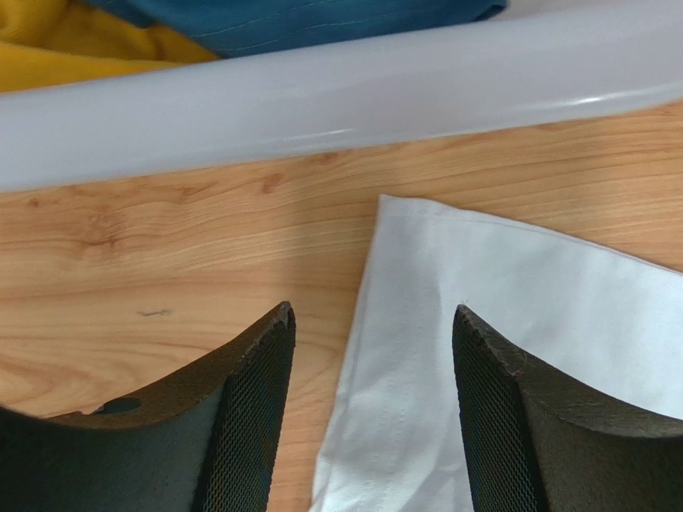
Which has the lower depth value, the spot at pixel (501, 404) or the spot at pixel (598, 232)?
the spot at pixel (501, 404)

how far away is the spot at pixel (79, 354) from the spot at pixel (94, 193)
Use centimetres. Spell it out.
six centimetres

how far is the spot at pixel (484, 426) from the spot at pixel (598, 232) in real life
Use centimetres. Spell it out.
nine centimetres

Can you tell me whether the spot at pixel (79, 354) or the spot at pixel (484, 426) is closer to the camera?
the spot at pixel (484, 426)

Depth to the spot at pixel (94, 193), please. Use centimetres. Spell it out.
nineteen centimetres

